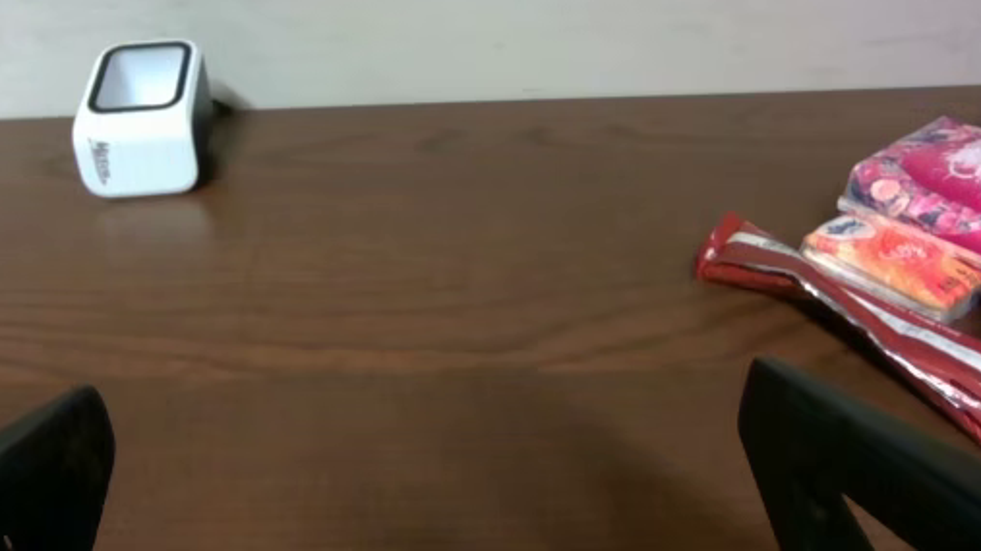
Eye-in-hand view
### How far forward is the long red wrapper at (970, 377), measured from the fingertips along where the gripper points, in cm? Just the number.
14.8

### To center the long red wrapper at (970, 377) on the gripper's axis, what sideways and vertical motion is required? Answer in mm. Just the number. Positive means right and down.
247, 114

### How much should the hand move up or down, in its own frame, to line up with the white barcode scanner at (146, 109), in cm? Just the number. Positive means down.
6.0

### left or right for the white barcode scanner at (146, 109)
left

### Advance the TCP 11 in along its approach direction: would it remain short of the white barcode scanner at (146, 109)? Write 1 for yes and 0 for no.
1

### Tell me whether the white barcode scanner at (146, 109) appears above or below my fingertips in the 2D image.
above

